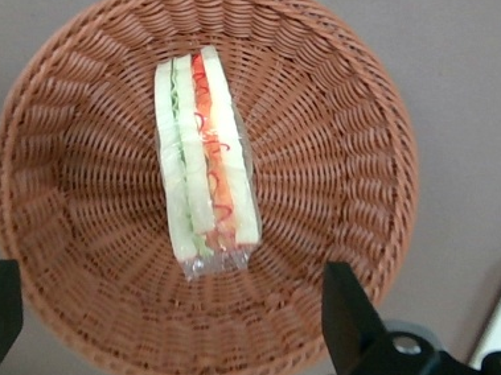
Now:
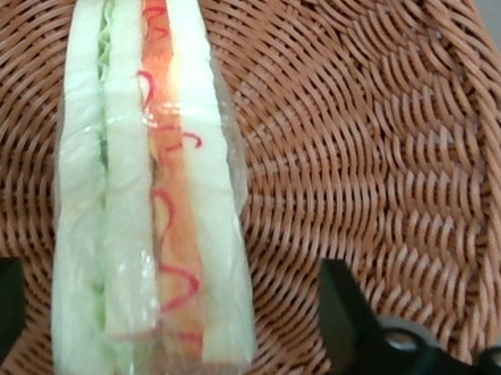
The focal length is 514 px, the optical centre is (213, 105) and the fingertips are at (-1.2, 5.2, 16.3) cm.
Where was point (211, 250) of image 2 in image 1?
[237, 196]
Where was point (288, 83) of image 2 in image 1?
[279, 107]
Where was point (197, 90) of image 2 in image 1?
[226, 121]
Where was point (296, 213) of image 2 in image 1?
[289, 183]
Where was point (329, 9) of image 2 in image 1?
[301, 62]
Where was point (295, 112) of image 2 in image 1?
[284, 124]
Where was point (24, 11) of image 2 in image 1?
[123, 77]
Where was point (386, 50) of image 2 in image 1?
[335, 84]
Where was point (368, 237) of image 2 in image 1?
[336, 196]
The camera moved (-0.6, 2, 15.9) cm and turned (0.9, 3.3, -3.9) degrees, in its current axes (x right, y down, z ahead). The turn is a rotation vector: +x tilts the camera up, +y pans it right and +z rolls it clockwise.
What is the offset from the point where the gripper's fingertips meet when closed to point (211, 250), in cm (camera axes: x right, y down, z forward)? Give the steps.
In image 1: (237, 196)
Lens distortion: small
With the camera's turn undone = (237, 196) rotated by (-0.9, -3.3, 3.9) degrees = (201, 205)
Parallax in y = 205 - 250 = -45 px
Pixels from centre = 205 - 105 = 100 px
Depth = (focal length * move down - pixels from centre * move ahead) / parallax = (514 * 2 - 100 * 15.9) / (-45) = (1028 - 1590) / (-45) = -562 / (-45) = 12.5 cm
Right of the camera = (x - centre x) * depth / focal length = (211 - 213) * 12.5 / 514 = 0.0 cm
Down from the camera = (y - centre y) * depth / focal length = (250 - 105) * 12.5 / 514 = 3.5 cm
From the fingertips = (right, down, depth) - fingertips = (0.0, 3.5, 12.5) - (-1.2, 5.2, 16.3) = (1.2, -1.7, -3.8) cm
Would the fingertips close on that exact spot? no
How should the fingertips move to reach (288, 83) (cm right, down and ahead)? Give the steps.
In image 1: (279, 107)
Lens distortion: small
With the camera's turn undone = (279, 107) rotated by (-0.9, -3.3, 3.9) degrees = (249, 118)
Parallax in x = 249 - 288 = -39 px
Pixels from centre = 249 - 213 = 36 px
Depth = (focal length * move right - pixels from centre * move ahead) / parallax = (514 * (-0.6) - 36 * 15.9) / (-39) = (-308.4 - 572.4) / (-39) = -880.8 / (-39) = 22.6 cm
Right of the camera = (x - centre x) * depth / focal length = (288 - 213) * 22.6 / 514 = 3.3 cm
Down from the camera = (y - centre y) * depth / focal length = (83 - 105) * 22.6 / 514 = -1.0 cm
From the fingertips = (right, down, depth) - fingertips = (3.3, -1.0, 22.6) - (-1.2, 5.2, 16.3) = (4.5, -6.2, 6.3) cm
Would the fingertips close on that exact spot? no
